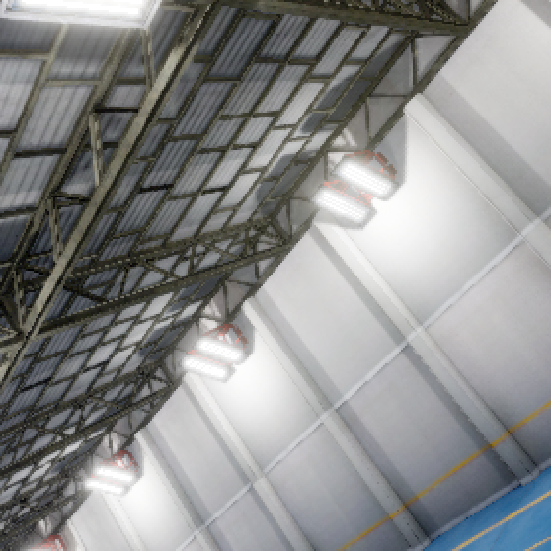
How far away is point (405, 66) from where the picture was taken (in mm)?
14024

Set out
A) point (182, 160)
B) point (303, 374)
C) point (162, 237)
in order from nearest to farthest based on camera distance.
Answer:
1. point (182, 160)
2. point (162, 237)
3. point (303, 374)

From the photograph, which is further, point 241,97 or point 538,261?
point 538,261

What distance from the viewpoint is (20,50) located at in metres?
7.91

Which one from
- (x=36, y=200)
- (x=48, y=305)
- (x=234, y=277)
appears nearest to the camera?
(x=36, y=200)

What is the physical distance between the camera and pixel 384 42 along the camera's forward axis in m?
13.2

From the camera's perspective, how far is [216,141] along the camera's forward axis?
12.7 meters

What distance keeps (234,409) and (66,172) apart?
482 inches

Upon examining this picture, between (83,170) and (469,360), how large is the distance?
956 cm

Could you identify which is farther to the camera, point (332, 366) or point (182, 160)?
point (332, 366)

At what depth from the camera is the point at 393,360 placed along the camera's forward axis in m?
16.4

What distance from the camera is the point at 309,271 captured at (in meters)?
17.5

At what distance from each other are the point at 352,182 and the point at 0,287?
7.64m

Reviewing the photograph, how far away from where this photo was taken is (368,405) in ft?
56.9

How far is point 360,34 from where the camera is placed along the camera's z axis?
1245 centimetres

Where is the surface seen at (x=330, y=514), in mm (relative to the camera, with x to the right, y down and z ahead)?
(1727, 6622, 19303)

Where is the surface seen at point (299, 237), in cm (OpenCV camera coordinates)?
(73, -113, 1741)

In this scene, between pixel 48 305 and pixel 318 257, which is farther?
pixel 318 257

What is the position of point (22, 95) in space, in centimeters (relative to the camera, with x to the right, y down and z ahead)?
(-334, -247, 862)

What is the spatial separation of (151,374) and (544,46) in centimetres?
1702

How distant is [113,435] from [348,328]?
12691 mm

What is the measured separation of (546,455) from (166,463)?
13.9 metres

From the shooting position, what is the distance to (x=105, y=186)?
964 cm
